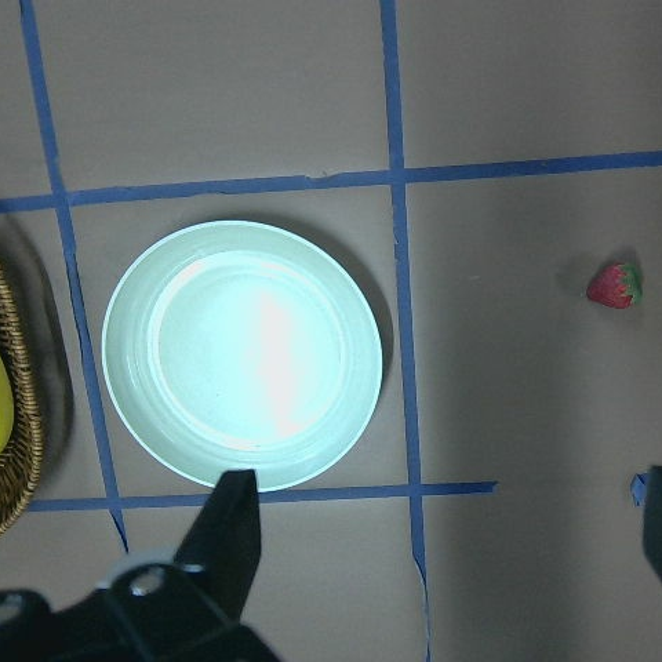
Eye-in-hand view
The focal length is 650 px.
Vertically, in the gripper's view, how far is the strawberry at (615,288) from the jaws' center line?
up by 9 millimeters

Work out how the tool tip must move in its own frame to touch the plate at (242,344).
left by 135 millimeters, down by 36 millimeters, forward by 303 millimeters

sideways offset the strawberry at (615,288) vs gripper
right by 122 millimeters

